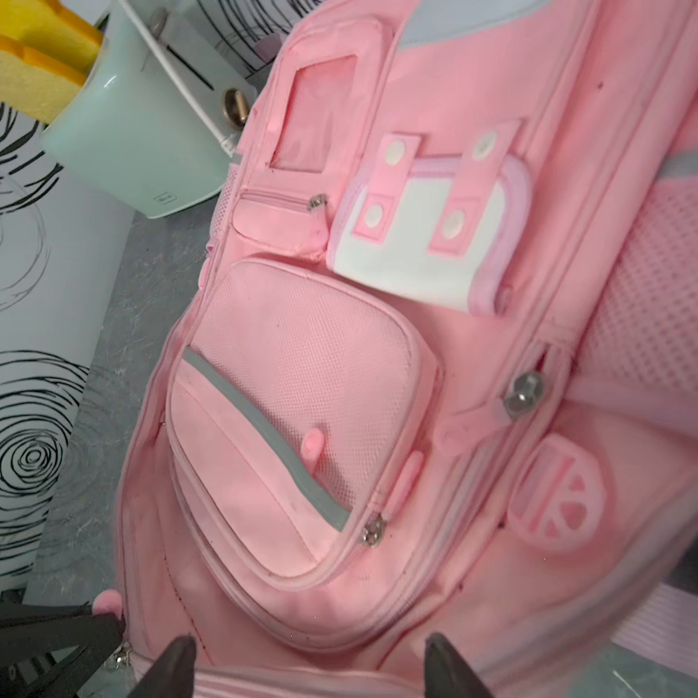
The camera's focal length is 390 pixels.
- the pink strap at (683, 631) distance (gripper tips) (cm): 16.6
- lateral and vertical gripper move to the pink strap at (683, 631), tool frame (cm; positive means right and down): [14.5, 7.4]
